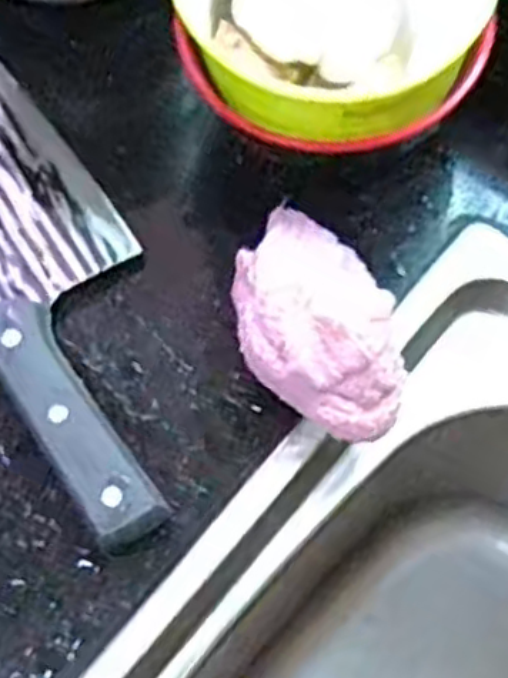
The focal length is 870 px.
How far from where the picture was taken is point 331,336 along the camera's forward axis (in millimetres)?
334

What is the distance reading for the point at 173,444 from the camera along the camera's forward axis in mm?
371

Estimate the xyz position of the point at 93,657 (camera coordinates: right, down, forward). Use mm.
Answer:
(-65, 128, 339)

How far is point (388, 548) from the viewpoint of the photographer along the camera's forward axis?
52.7 cm

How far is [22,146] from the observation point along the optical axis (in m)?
0.425

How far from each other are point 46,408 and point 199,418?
6.2cm

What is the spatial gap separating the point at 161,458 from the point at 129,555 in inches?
1.69

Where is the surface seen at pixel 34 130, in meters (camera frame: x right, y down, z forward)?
(-0.098, -0.091, 0.431)

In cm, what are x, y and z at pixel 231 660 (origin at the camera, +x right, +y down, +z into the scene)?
(-1.4, 19.3, 50.1)

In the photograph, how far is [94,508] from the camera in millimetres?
340

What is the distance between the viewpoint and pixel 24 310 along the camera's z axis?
388mm

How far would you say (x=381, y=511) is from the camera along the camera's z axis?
52.6 centimetres

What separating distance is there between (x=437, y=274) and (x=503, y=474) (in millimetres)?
189

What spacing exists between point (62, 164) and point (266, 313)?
13.6cm

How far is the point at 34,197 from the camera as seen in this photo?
41.5cm

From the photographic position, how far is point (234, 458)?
0.367 m

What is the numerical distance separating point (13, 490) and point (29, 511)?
0.47 inches

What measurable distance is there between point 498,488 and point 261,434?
222 millimetres
